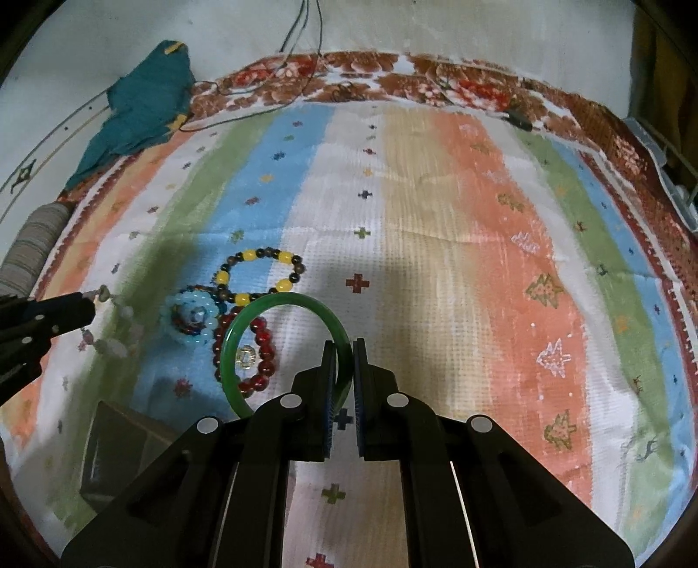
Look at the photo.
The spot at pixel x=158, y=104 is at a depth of 52 centimeters.
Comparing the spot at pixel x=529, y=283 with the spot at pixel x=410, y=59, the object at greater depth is the spot at pixel x=410, y=59.
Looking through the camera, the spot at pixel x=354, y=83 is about 55 centimeters away.
